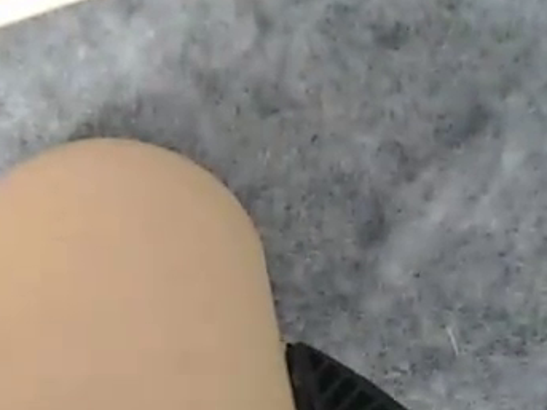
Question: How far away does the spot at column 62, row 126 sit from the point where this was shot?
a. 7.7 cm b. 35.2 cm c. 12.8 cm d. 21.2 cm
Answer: c. 12.8 cm

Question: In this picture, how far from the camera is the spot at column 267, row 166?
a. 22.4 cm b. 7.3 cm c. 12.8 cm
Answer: c. 12.8 cm

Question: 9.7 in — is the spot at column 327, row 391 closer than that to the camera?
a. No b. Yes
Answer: b. Yes

